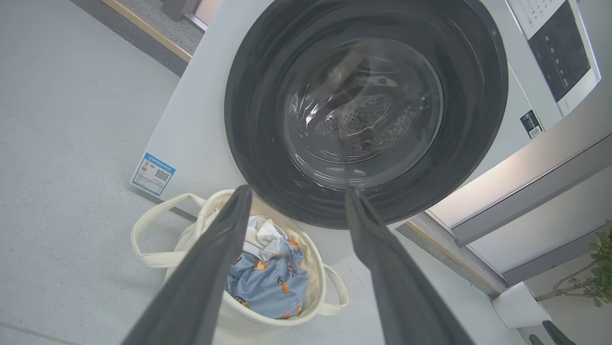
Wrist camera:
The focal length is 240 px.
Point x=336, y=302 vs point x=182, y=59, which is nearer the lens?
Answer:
point x=336, y=302
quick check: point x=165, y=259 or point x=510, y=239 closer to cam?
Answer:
point x=165, y=259
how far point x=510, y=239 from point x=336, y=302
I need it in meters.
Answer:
2.083
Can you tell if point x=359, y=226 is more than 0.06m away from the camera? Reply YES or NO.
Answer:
YES
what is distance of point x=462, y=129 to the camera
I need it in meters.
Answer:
0.424
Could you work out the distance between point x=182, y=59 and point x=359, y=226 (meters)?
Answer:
1.176
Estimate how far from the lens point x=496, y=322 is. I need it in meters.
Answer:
1.782
